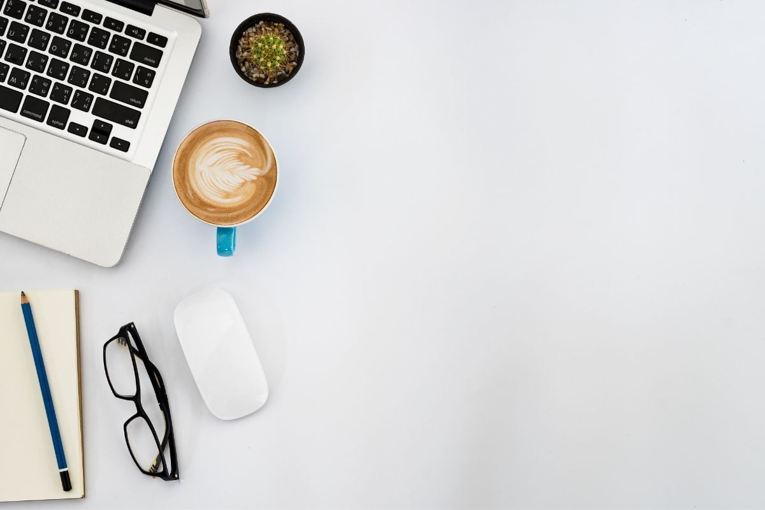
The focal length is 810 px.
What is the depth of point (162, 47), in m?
0.684
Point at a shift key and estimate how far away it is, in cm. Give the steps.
Pixel: (116, 112)
Endpoints: (93, 104), (138, 121)
Apparent size = √((138 - 93)² + (121 - 104)²) = 48 px
True size ≈ 3.9 cm
Distance from the camera = focal length × true size / apparent size = 810 × 3.9 / 48 = 65.8 cm
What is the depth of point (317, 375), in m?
0.718
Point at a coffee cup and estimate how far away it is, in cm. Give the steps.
Pixel: (225, 177)
Endpoints: (222, 119), (228, 255)
Apparent size = √((228 - 222)² + (255 - 119)²) = 136 px
True size ≈ 11.5 cm
Distance from the camera = focal length × true size / apparent size = 810 × 11.5 / 136 = 68.5 cm
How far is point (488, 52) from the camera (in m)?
0.723
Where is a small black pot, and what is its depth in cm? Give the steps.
Pixel: (252, 23)
Endpoints: (229, 46), (305, 44)
Apparent size = √((305 - 229)² + (46 - 44)²) = 76 px
True size ≈ 6.5 cm
Distance from the camera = focal length × true size / apparent size = 810 × 6.5 / 76 = 69.3 cm
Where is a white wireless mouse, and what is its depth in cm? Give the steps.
Pixel: (221, 355)
Endpoints: (196, 294), (245, 414)
Apparent size = √((245 - 196)² + (414 - 294)²) = 130 px
True size ≈ 11.2 cm
Distance from the camera = focal length × true size / apparent size = 810 × 11.2 / 130 = 69.8 cm
